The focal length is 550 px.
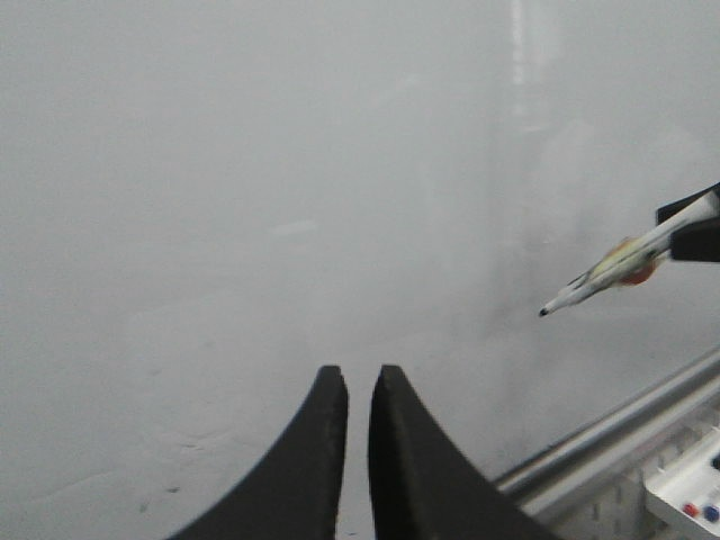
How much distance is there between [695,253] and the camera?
12.73 inches

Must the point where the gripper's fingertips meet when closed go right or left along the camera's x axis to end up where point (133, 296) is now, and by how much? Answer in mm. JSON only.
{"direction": "left", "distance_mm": 117}

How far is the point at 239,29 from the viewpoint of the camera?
0.29 metres

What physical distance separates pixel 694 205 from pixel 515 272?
141mm

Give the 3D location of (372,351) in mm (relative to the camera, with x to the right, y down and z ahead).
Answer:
(8, 71, 377)

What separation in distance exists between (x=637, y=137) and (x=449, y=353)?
0.848 ft

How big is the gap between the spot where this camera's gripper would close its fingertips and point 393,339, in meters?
0.27

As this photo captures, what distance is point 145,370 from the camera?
0.30m

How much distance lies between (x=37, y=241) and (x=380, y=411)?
0.746ft

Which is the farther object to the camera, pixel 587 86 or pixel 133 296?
pixel 587 86

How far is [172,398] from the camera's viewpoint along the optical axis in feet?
1.01

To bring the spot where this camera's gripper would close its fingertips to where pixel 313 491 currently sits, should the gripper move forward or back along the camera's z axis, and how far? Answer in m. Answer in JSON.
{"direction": "back", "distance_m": 0.047}

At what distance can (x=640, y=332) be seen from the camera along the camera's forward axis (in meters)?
0.55

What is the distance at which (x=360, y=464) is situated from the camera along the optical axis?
1.281 ft

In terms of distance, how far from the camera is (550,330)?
1.559 ft

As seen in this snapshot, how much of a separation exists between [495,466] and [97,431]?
32.2 cm

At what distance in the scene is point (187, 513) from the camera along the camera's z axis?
1.072 feet

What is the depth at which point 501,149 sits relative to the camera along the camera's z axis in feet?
1.33

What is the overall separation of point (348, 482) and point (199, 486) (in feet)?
0.35

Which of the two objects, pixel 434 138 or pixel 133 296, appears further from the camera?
pixel 434 138

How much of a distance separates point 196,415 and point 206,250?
0.10 m

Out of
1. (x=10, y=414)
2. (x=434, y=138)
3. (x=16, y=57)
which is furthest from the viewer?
(x=434, y=138)

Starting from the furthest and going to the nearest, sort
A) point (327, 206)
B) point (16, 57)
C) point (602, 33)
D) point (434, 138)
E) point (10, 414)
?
point (602, 33), point (434, 138), point (327, 206), point (10, 414), point (16, 57)

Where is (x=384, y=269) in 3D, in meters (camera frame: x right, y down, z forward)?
(0.016, 0.015, 0.369)

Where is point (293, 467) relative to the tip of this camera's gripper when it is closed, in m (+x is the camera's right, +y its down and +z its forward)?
(-0.009, -0.003, -0.041)

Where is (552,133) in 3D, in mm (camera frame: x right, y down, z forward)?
(149, -89, 432)

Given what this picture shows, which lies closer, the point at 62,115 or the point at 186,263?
the point at 62,115
